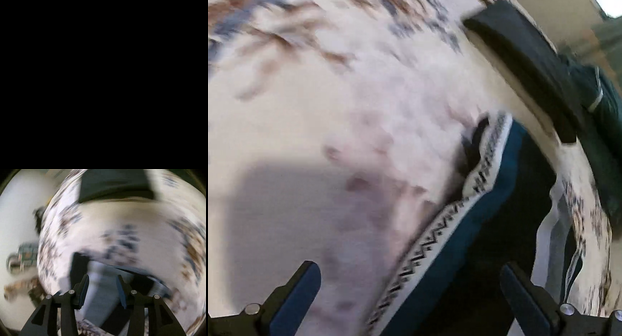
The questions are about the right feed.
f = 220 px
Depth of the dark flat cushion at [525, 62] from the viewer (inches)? 11.4
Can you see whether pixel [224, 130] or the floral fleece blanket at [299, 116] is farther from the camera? floral fleece blanket at [299, 116]
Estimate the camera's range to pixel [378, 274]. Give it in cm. 10.5
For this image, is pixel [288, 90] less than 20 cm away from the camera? Yes
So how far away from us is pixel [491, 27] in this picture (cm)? 27.3
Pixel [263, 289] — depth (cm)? 7.2
